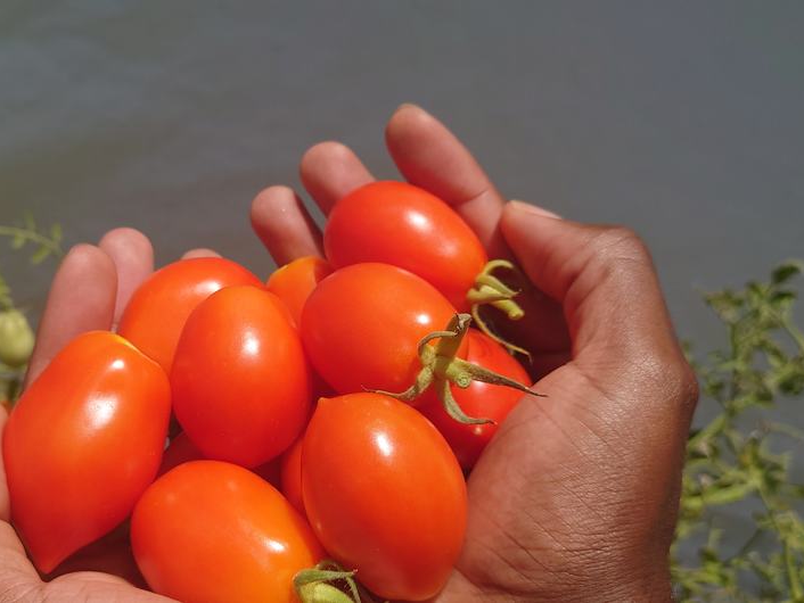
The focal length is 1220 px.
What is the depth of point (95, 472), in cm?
32.9
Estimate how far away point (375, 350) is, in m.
0.341
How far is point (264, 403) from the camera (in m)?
0.339
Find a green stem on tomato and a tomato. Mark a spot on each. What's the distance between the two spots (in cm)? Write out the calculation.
Green stem on tomato: pixel (450, 370), depth ≈ 32.9 cm
Tomato: pixel (83, 444), depth ≈ 32.8 cm
Difference in the image plane ≈ 10.1 cm
Depth difference = 32.9 − 32.8 = 0.1 cm
Distance = √(difference in the image plane² + depth difference²) = √(10.1² + 0.1²) = 10.1 cm
